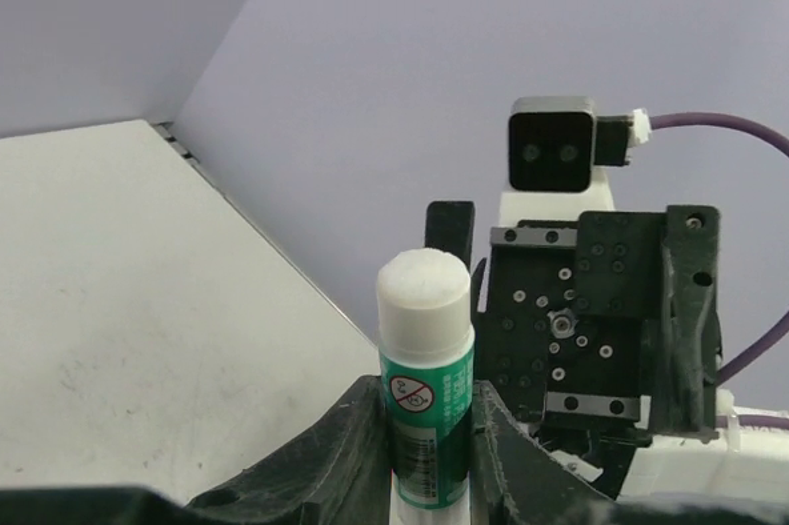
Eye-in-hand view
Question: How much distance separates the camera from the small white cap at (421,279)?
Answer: about 105 millimeters

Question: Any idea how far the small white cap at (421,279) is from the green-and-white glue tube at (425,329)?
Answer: about 9 millimeters

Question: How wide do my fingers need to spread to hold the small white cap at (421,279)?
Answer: about 17 millimeters

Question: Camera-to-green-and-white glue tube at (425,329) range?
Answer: about 106 millimeters

